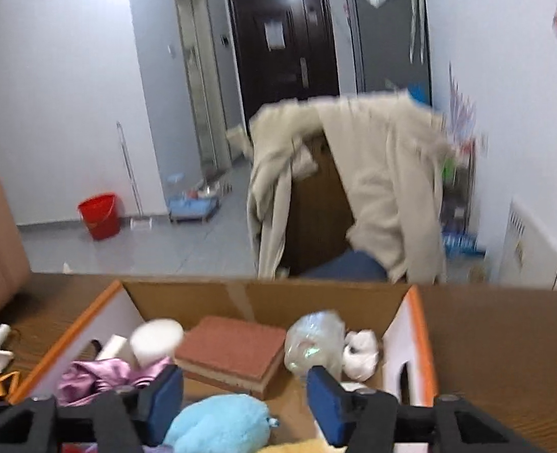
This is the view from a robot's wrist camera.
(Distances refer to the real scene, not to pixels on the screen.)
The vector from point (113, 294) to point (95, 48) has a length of 263cm.
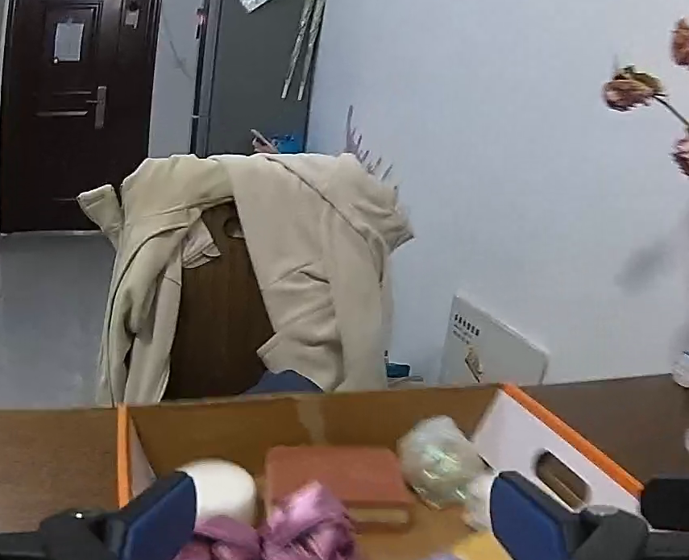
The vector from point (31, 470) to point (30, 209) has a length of 430cm.
